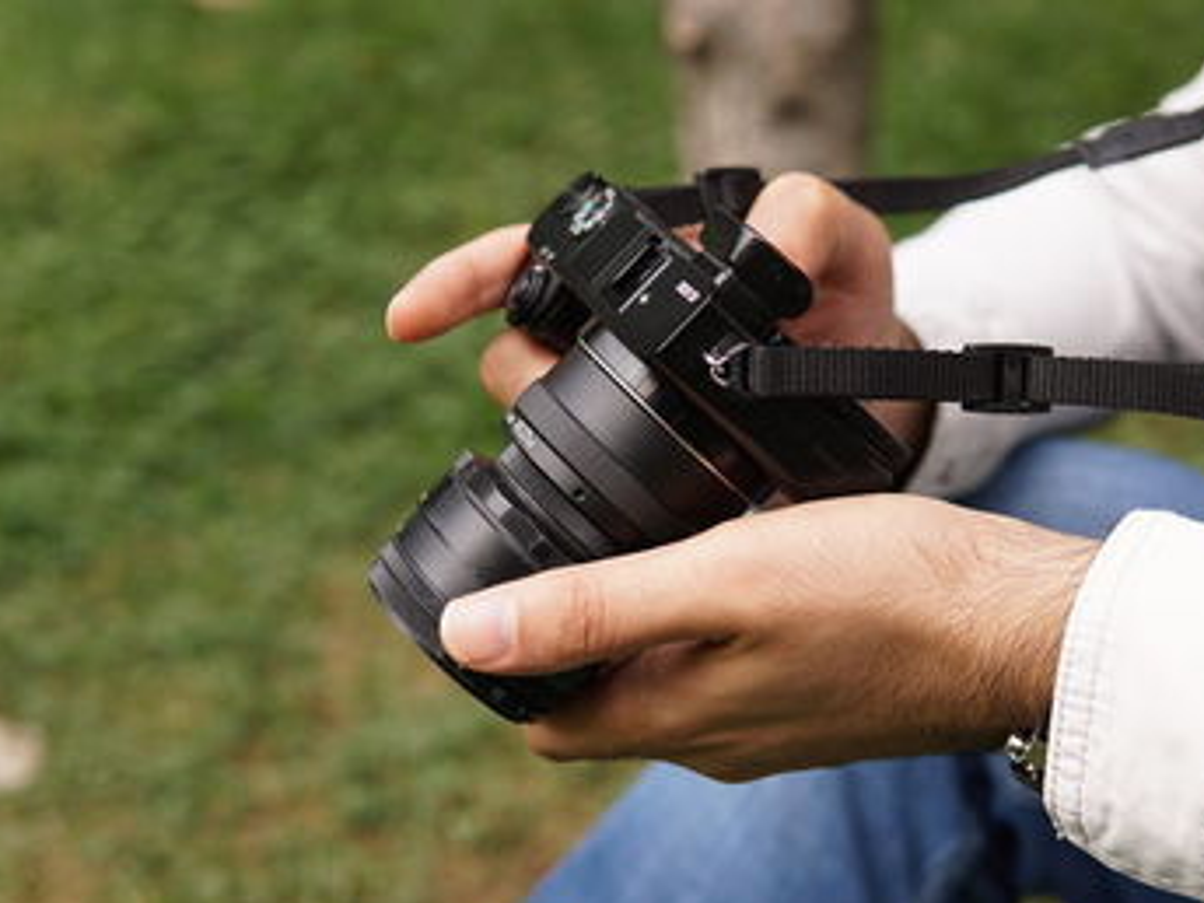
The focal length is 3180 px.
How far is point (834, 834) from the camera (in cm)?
90.7
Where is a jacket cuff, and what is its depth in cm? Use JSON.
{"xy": [1174, 698], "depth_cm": 71.7}
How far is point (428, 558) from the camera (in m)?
0.773
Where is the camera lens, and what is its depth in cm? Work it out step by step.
Pixel: (561, 502)
Edge pixels: (400, 628), (691, 404)
Size in the image = sqrt((691 - 400)^2 + (628 - 404)^2) = 367 px
True size: about 8.9 cm
Depth = focal length * true size / size in the image = 3180 * 8.9 / 367 = 77.1 cm
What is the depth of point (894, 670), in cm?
75.1
